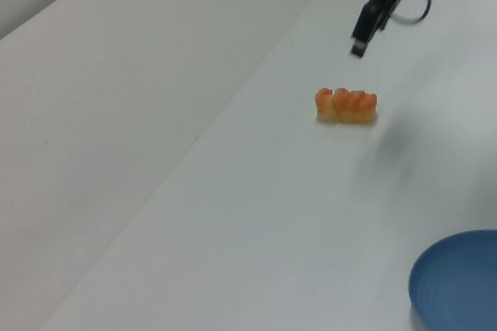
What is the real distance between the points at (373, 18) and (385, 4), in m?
0.034
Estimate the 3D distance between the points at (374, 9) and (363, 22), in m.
0.027
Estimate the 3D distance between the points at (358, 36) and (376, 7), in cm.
5.2
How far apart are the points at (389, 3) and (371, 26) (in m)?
0.056
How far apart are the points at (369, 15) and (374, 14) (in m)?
0.009
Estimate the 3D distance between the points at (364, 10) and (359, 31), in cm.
4.3
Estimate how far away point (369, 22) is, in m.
1.149
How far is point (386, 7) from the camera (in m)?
1.179
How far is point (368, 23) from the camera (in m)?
1.151
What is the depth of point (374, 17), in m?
1.142
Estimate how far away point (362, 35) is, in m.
1.171
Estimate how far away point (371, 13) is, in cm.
114.2
